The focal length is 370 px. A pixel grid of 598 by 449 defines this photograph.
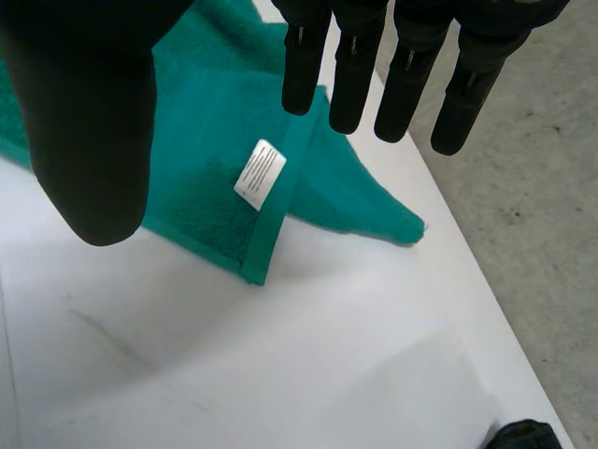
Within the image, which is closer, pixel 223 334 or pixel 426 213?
pixel 223 334

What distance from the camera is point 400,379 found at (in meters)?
0.288

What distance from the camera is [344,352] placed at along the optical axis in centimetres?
26.2

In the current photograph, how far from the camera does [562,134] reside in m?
0.465

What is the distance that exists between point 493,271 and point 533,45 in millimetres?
309

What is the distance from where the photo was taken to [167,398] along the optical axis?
176 mm

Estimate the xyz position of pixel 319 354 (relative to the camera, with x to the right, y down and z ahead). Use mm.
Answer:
(16, 89, 247)

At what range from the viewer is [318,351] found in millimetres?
247

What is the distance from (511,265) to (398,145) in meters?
0.233

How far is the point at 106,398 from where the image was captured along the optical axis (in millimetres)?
162

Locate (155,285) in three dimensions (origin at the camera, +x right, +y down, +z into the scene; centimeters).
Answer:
(-7.5, 3.5, 19.8)

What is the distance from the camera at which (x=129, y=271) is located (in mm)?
193

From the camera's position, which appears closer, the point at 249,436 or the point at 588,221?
the point at 249,436

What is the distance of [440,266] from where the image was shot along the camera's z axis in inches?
17.51

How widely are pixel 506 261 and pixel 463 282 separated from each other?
93 mm

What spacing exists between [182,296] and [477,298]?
0.406 m

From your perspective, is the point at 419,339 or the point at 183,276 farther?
the point at 419,339
